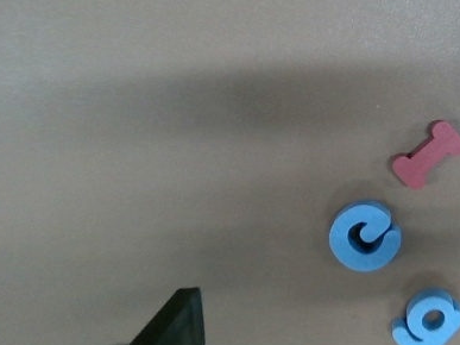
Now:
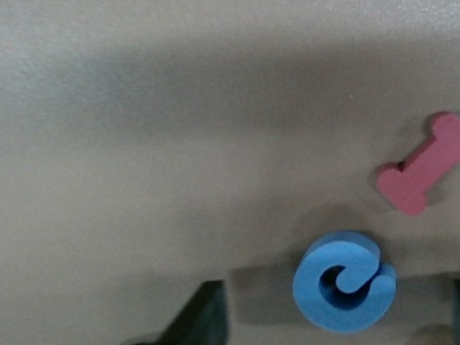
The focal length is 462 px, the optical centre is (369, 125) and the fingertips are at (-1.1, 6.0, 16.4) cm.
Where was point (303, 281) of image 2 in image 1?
[337, 232]
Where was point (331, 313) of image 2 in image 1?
[354, 256]
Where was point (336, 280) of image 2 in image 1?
[360, 233]
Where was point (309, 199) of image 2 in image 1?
[344, 176]
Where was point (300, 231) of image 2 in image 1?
[333, 198]
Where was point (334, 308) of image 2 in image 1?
[357, 252]
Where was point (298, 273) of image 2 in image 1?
[334, 226]
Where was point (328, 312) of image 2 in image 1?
[353, 255]
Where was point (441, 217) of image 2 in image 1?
[435, 192]
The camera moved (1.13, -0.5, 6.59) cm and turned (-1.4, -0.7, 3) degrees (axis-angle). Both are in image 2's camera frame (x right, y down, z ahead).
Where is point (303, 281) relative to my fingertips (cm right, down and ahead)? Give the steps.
In image 1: (337, 232)
Lens distortion: small
Corrected for the turn = (337, 232) rotated by (1.4, 0.7, -3) degrees = (348, 221)
Shift in y = 221 - 281 = -60 px
Pixels from centre = 221 - 125 = 96 px
Depth = (focal length · move down - pixels from centre · move ahead) / shift = (462 · (-0.5) - 96 · 6.59) / (-60) = (-231 - 632.64) / (-60) = -863.64 / (-60) = 14.4 cm
Right of the camera = (x - centre x) · depth / focal length = (303 - 369) · 14.4 / 462 = -2.1 cm
Down from the camera = (y - centre y) · depth / focal length = (281 - 125) · 14.4 / 462 = 4.9 cm
Offset = (right, down, depth) - fingertips = (-2.1, 4.9, 14.4) - (-1.1, 6.0, 16.4) = (-1.0, -1.1, -2.0) cm
If I closed now, would that point be between the fingertips? maybe
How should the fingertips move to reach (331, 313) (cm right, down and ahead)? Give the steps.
In image 1: (354, 256)
Lens distortion: small
Corrected for the turn = (354, 256) rotated by (1.4, 0.7, -3) degrees = (366, 244)
Shift in y = 244 - 313 = -69 px
Pixels from centre = 244 - 125 = 119 px
Depth = (focal length · move down - pixels from centre · move ahead) / shift = (462 · (-0.5) - 119 · 6.59) / (-69) = (-231 - 784.21) / (-69) = -1015.21 / (-69) = 14.7 cm
Right of the camera = (x - centre x) · depth / focal length = (331 - 369) · 14.7 / 462 = -1.2 cm
Down from the camera = (y - centre y) · depth / focal length = (313 - 125) · 14.7 / 462 = 6.0 cm
Offset = (right, down, depth) - fingertips = (-1.2, 6.0, 14.7) - (-1.1, 6.0, 16.4) = (-0.1, 0.0, -1.7) cm
If I closed now, would that point be between the fingertips? yes
